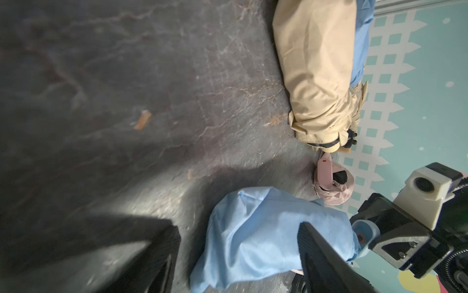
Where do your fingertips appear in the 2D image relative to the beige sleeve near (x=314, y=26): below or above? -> Below
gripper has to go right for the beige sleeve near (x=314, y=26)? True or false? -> True
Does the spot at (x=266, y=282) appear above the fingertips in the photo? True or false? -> False
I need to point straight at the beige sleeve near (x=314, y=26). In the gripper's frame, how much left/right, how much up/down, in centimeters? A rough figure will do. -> Right: 5 centimeters, up: 10 centimeters
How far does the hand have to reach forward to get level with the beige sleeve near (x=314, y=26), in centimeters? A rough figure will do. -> 6 centimeters
